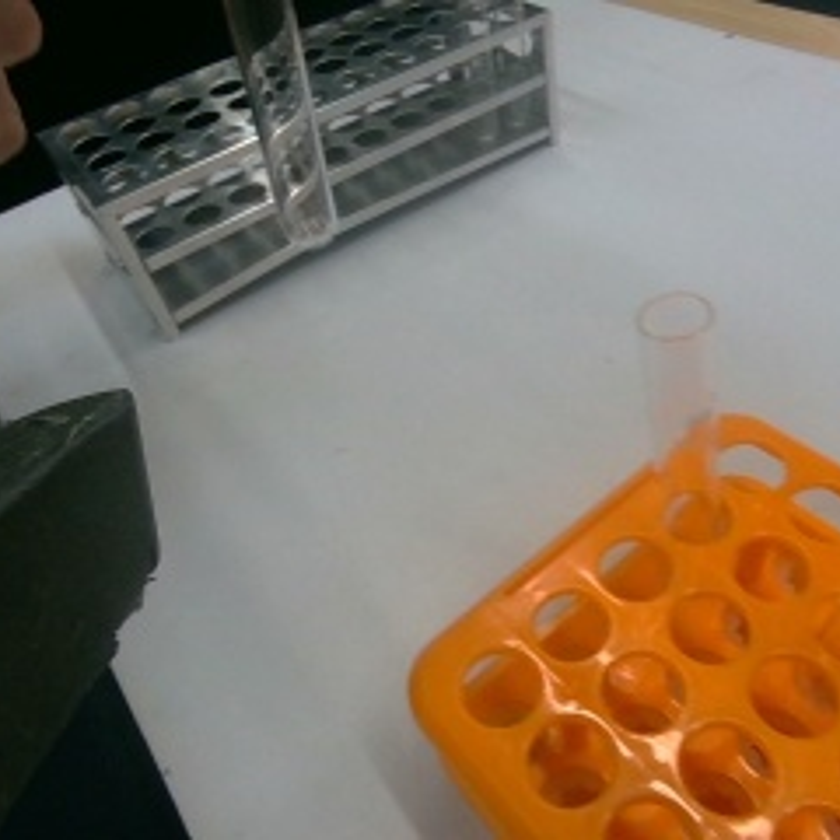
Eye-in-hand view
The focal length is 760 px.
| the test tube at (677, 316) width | 1.3 cm |
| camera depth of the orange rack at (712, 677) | 16.6 cm |
